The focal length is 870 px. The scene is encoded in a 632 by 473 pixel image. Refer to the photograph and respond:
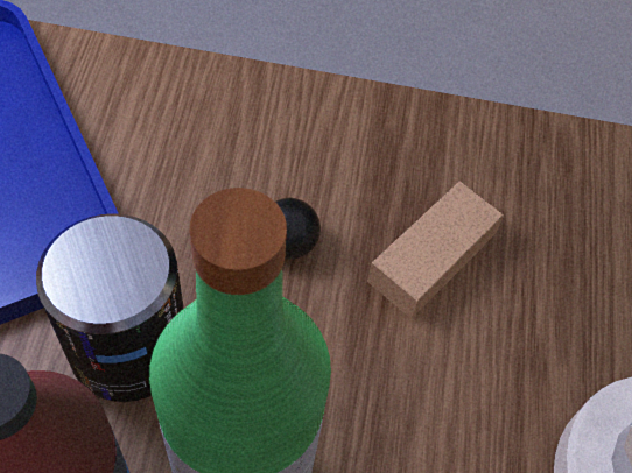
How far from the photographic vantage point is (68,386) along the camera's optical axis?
387mm

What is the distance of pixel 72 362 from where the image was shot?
0.522 metres

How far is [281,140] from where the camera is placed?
0.668 meters

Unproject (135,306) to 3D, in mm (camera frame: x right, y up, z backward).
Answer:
(-95, -37, -469)

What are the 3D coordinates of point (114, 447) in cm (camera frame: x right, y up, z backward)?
(-9.1, -9.6, -40.6)

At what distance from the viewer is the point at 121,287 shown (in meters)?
0.474

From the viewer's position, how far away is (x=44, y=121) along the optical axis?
25.94 inches

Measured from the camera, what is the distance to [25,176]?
2.077 feet

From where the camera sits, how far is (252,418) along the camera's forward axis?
1.123 ft

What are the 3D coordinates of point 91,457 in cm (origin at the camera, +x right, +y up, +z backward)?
(-9.4, -9.3, -37.8)

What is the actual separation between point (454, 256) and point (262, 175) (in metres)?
0.157

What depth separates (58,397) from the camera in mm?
370

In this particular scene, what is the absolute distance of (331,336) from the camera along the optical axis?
1.927 feet
